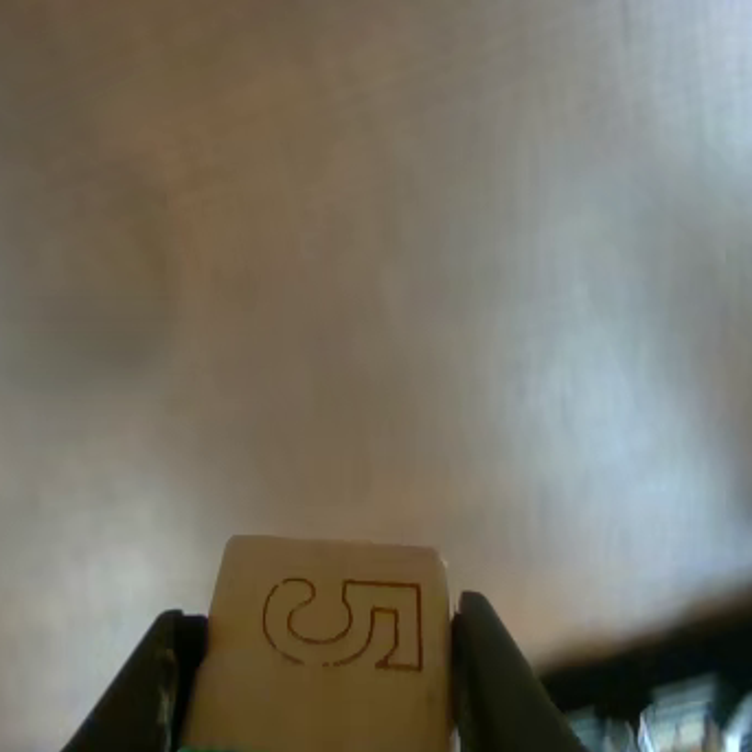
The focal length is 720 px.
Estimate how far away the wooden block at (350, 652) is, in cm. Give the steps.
Actual size: about 2.8 cm
Edge pixels: (210, 642), (448, 660)
Apparent size = sqrt((448 - 210)^2 + (660 - 642)^2) = 239 px
Depth = focal length * actual size / apparent size = 720 * 2.8 / 239 = 8.4 cm
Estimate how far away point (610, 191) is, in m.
0.110
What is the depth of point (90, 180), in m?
0.094
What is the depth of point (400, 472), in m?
0.158
